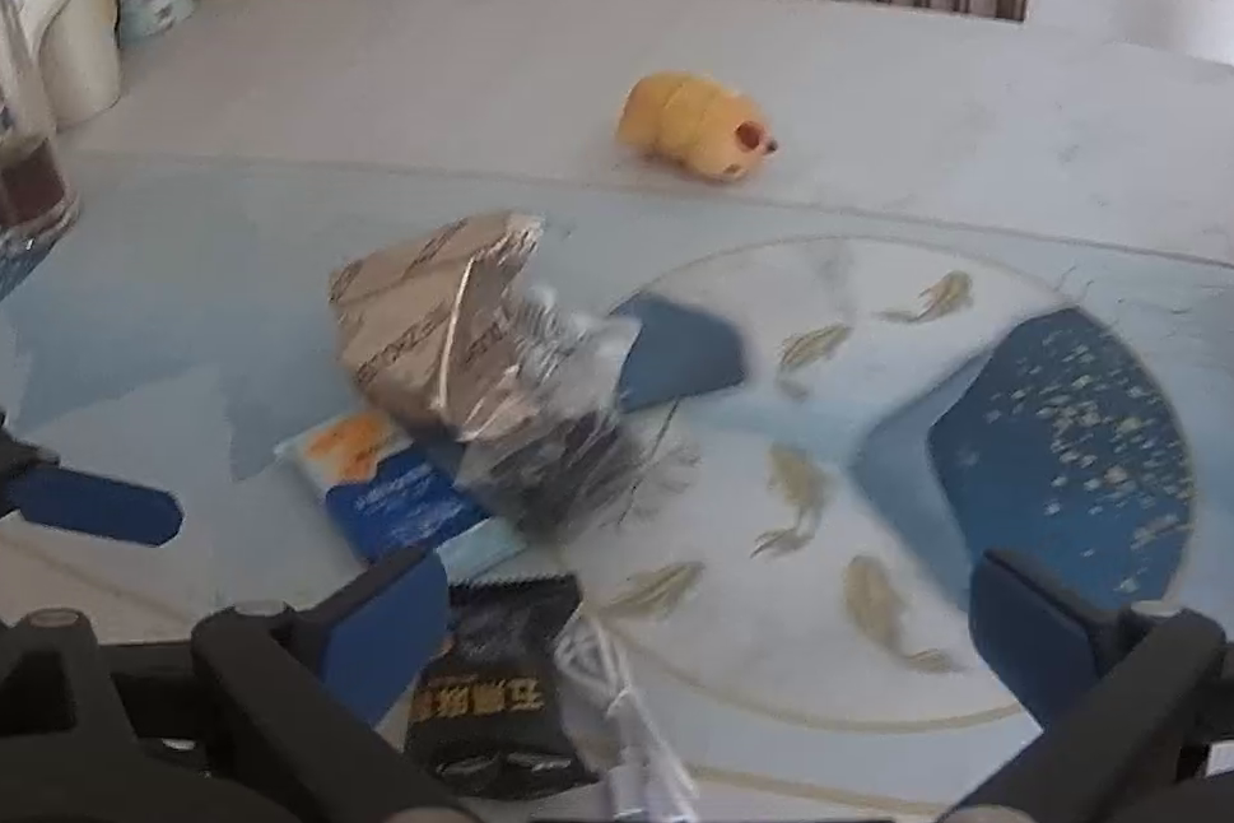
> Starting above the black snack packet located at (x=489, y=735), does the gripper need to move left in the image to reach the yellow plush toy?
No.
> Using a depth slice that isolates whichever of the yellow plush toy and the black snack packet located at (x=489, y=735) is nearer, would the slice exclude the black snack packet located at (x=489, y=735)?
No.
> If the black snack packet located at (x=489, y=735) were moved to the other side of the yellow plush toy, which way would it travel in the picture, right or left?
Right.
> If the gripper traveled in a straight line from the camera to each object, which trip would be shorter, the black snack packet located at (x=489, y=735) or the yellow plush toy?
The black snack packet.
